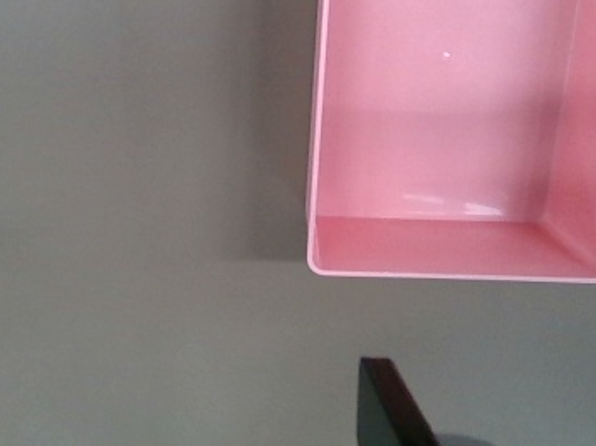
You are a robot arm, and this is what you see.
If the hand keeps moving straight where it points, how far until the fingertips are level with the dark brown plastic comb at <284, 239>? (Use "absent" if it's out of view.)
absent
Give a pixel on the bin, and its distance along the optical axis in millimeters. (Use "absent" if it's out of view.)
<462, 247>, 552 mm
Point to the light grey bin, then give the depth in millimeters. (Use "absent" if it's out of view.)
absent
